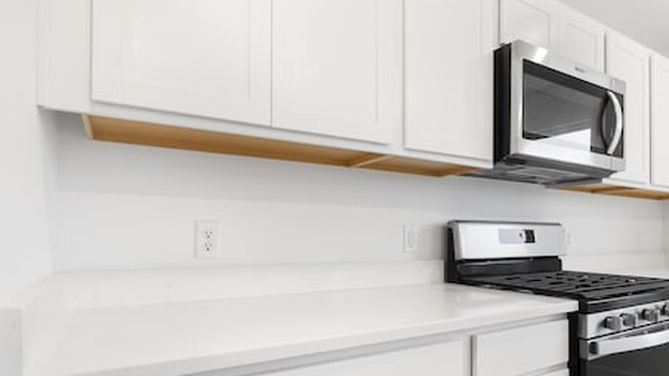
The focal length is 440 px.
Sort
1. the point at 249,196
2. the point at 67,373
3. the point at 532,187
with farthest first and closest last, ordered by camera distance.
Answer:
the point at 532,187
the point at 249,196
the point at 67,373

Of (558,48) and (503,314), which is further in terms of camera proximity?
(558,48)

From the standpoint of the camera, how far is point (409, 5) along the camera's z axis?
1541 millimetres

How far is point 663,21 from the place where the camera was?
2.65m

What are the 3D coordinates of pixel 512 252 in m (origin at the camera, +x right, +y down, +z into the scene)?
(0.83, 0.30, 1.98)

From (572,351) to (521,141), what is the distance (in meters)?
0.77

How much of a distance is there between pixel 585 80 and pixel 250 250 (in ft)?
5.13

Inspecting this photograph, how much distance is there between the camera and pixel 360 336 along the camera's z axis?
38.2 inches

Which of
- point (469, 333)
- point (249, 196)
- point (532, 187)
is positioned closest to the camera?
point (469, 333)

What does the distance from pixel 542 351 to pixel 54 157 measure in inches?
59.7

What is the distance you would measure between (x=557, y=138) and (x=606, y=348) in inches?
32.6

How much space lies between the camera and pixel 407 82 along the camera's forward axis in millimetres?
1513

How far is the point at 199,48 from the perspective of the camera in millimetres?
1221

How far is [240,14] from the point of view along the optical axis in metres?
1.27

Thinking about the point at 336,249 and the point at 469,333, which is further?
the point at 336,249

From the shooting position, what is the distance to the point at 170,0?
1.20 meters

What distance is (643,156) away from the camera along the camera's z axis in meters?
2.29

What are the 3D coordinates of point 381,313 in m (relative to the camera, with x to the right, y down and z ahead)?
(0.13, 0.35, 1.21)

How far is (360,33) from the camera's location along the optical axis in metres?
1.44

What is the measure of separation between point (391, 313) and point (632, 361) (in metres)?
0.99

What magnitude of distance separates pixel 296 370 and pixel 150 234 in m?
0.72

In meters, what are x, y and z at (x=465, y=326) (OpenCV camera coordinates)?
(0.35, 0.37, 1.13)
